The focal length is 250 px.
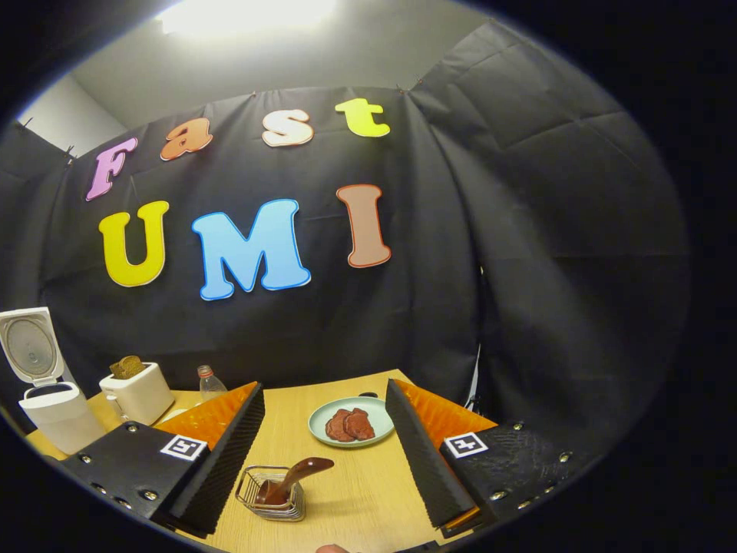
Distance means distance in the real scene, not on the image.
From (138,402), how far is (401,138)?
1.30 meters

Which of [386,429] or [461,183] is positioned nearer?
[386,429]

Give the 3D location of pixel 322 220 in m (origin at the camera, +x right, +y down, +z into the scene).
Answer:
(-0.138, -0.194, 0.729)

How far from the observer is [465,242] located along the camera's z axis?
75.0 centimetres

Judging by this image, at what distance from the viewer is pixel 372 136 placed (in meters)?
0.79

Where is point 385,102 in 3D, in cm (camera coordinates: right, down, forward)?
(11.9, -85.4, 82.1)

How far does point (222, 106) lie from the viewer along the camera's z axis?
634 millimetres

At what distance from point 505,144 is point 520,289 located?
0.48 m

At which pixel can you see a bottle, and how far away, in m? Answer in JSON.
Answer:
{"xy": [207, 380], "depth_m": 0.371}

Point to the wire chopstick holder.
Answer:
[270, 499]

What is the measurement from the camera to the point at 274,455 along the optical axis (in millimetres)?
344

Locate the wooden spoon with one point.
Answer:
(302, 471)

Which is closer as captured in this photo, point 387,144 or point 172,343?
point 172,343

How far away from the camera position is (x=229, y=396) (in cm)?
10.7

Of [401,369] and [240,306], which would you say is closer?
[240,306]

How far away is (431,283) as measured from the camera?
2.571 feet

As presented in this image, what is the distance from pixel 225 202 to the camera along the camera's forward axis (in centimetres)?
64.6

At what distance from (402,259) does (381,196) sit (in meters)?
0.25

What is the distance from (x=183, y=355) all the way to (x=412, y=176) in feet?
3.43

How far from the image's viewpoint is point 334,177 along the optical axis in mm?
742

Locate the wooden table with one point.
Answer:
(361,491)
